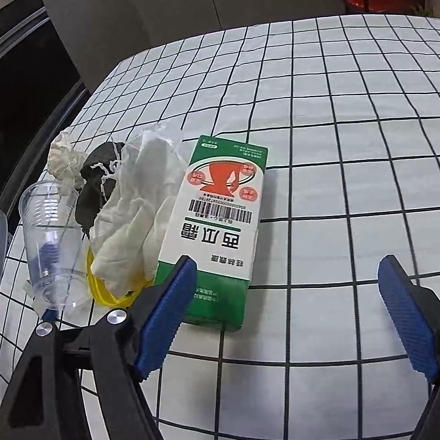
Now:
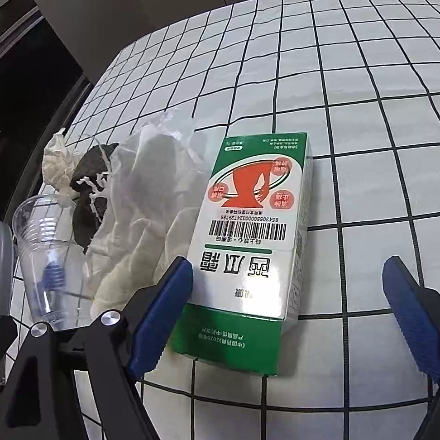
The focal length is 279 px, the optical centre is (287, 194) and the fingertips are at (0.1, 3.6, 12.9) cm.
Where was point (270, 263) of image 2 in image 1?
[239, 239]
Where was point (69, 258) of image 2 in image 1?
[64, 241]
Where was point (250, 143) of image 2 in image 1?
[223, 145]
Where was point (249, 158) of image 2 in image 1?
[222, 157]
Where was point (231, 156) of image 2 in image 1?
[207, 152]
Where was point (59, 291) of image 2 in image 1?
[54, 266]
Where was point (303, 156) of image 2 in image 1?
[264, 165]
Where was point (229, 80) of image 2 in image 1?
[214, 100]
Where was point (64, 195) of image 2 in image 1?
[66, 185]
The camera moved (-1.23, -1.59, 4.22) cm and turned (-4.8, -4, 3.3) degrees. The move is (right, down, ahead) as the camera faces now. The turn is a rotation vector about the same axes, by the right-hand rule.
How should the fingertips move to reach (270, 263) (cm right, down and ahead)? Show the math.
Match in image 1: (239, 239)
Lens distortion: small
Without the rotation = (239, 239) rotated by (4.8, 4, -3.3) degrees = (261, 217)
Shift in y = 217 - 263 = -46 px
Pixels from centre = 217 - 194 = 23 px
Depth = (focal length * move down - pixels from centre * move ahead) / shift = (279 * (-1.59) - 23 * 4.22) / (-46) = (-443.61 - 97.06) / (-46) = -540.67 / (-46) = 11.8 cm
Right of the camera = (x - centre x) * depth / focal length = (270 - 287) * 11.8 / 279 = -0.7 cm
Down from the camera = (y - centre y) * depth / focal length = (263 - 194) * 11.8 / 279 = 2.9 cm
From the fingertips = (right, down, depth) - fingertips = (-0.7, 2.9, 11.8) - (0.1, 3.6, 12.9) = (-0.8, -0.7, -1.1) cm
Would the fingertips close on that exact spot? yes
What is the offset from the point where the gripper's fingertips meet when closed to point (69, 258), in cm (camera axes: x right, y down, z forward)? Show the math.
Match in image 1: (64, 241)
Lens distortion: large, but it has little effect on this depth
Without the rotation = (64, 241) rotated by (4.8, 4, -3.3) degrees = (99, 227)
Shift in y = 227 - 258 = -31 px
Pixels from centre = 227 - 194 = 33 px
Depth = (focal length * move down - pixels from centre * move ahead) / shift = (279 * (-1.59) - 33 * 4.22) / (-31) = (-443.61 - 139.26) / (-31) = -582.87 / (-31) = 18.8 cm
Right of the camera: about -19.5 cm
Down from the camera: about 5.8 cm
From the fingertips = (right, down, depth) - fingertips = (-19.5, 5.8, 18.8) - (0.1, 3.6, 12.9) = (-19.6, 2.2, 5.9) cm
Would the fingertips close on that exact spot? no
